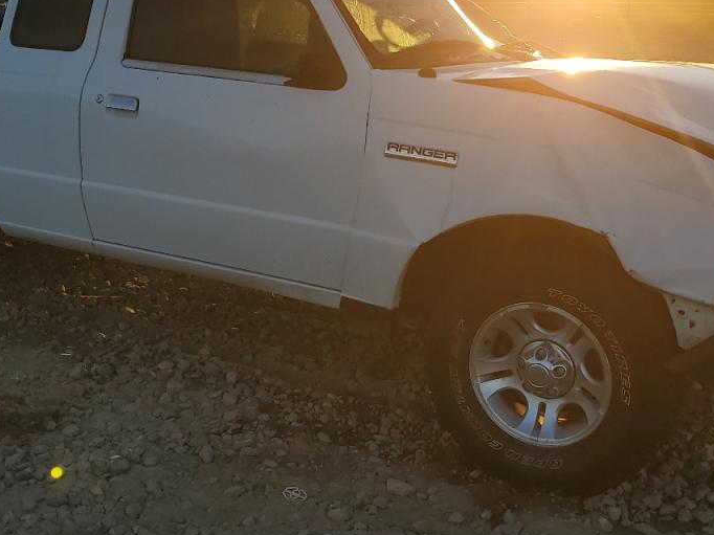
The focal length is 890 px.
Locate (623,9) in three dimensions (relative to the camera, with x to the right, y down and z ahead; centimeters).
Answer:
(904, -876, 3018)

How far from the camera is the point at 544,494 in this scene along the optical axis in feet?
10.9

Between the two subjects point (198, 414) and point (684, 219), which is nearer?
point (684, 219)

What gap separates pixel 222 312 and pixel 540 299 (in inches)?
89.8

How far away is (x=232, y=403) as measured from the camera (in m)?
3.95

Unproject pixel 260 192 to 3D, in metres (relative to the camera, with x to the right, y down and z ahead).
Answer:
(-0.39, -0.30, 3.52)

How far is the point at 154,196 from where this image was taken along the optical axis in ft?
12.3

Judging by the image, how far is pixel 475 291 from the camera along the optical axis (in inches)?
125

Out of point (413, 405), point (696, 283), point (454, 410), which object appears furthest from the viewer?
point (413, 405)

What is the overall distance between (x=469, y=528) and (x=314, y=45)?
1.85m

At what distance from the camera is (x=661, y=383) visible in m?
2.98

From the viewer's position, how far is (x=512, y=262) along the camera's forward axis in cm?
309

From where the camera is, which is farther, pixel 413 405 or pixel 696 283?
pixel 413 405

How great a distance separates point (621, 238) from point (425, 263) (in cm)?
72

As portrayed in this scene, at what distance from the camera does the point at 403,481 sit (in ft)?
11.2

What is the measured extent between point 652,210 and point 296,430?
5.66ft

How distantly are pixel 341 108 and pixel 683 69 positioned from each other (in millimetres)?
1469

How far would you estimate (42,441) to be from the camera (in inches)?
141

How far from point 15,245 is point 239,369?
96.9 inches

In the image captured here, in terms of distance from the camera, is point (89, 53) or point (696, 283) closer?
point (696, 283)

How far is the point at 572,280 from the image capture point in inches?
118

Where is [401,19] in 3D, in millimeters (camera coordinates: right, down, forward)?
(189, -1058, 3753)

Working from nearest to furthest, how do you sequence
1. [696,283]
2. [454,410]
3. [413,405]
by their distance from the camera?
[696,283], [454,410], [413,405]
